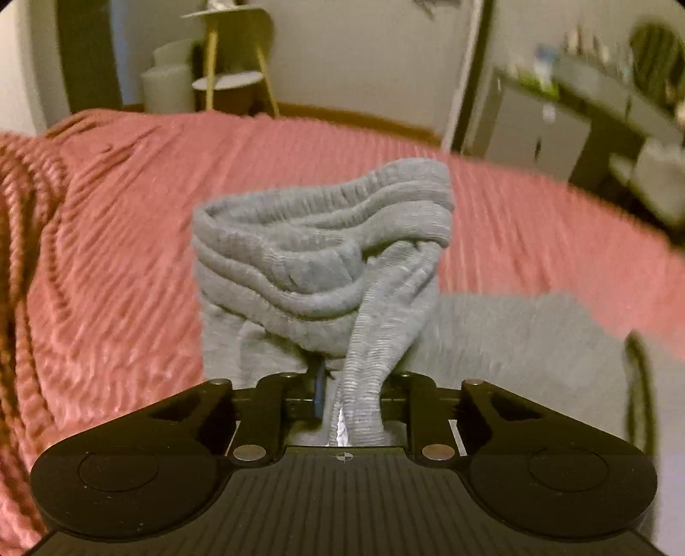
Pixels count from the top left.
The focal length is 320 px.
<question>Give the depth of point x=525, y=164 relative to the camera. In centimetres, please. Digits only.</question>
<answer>114.3</answer>
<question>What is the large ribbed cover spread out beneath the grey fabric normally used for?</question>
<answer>Covering a bed</answer>
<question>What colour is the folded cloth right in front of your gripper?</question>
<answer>The folded cloth is grey.</answer>
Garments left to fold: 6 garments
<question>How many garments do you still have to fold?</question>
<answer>6 garments</answer>
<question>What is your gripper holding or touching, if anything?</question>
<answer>A grey piece of fabric</answer>
